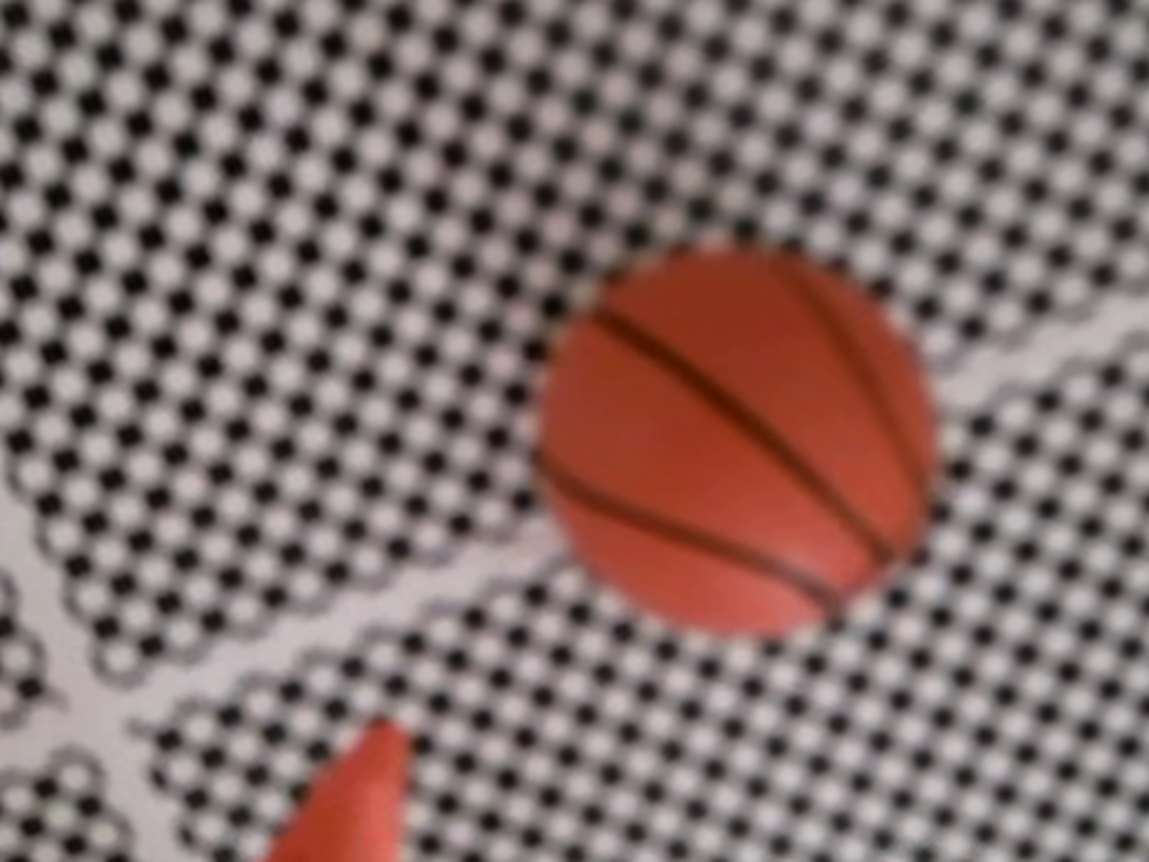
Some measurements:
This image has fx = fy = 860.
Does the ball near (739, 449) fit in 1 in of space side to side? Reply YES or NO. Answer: NO
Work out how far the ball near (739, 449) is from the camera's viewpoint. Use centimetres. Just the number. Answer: 12
